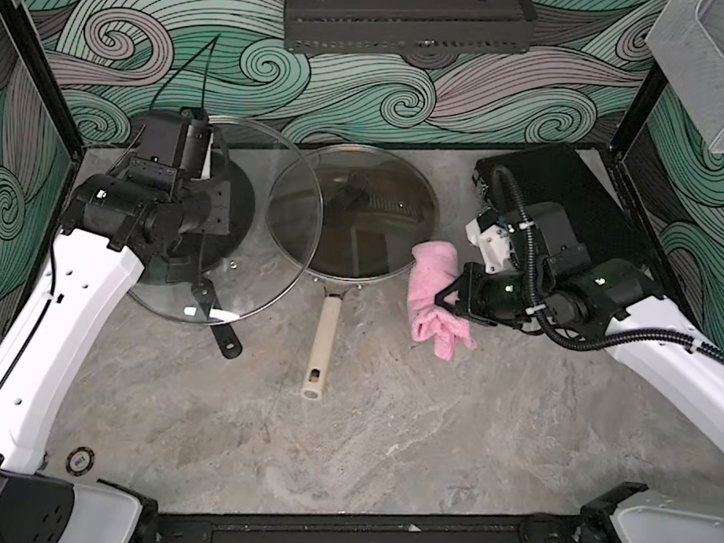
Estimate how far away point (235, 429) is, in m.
0.859
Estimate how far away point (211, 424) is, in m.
0.862
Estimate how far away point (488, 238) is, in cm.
74.7
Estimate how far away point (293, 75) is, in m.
1.149
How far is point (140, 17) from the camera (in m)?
1.048
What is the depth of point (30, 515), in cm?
41.3
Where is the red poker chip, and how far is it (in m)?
(79, 460), 0.826 m
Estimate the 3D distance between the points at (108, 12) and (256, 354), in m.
0.663
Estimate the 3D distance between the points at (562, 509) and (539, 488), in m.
0.037
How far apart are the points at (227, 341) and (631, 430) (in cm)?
61.4
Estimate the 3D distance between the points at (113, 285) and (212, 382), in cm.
48.8
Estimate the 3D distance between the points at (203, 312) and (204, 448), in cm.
19.5
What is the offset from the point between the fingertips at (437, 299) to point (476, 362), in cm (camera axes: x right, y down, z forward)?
8.8, 12.5, 12.8
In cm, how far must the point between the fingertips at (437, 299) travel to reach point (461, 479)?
26.2
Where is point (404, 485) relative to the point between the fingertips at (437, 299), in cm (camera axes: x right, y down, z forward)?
-4.5, 26.7, 1.7
